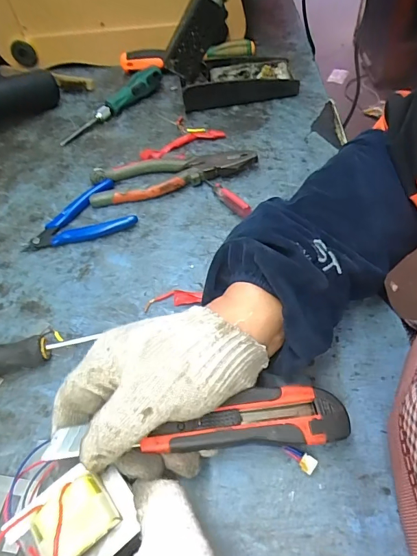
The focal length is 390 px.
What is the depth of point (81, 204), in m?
0.43
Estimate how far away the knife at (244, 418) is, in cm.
26.6
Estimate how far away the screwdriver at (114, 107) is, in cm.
55.0
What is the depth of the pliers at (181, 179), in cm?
45.6
